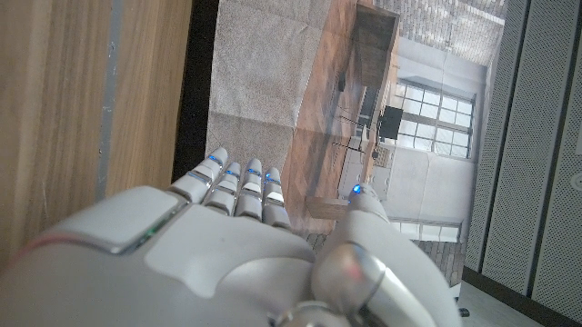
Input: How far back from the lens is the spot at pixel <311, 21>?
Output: 46.5 cm
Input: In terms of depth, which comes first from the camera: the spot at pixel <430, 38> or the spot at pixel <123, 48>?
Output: the spot at pixel <123, 48>
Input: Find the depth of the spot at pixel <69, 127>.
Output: 17.9 cm
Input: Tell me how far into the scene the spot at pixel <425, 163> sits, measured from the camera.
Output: 56.9 cm
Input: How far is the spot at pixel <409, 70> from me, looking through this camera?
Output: 53.2 cm
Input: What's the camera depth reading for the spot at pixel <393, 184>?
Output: 55.2 cm
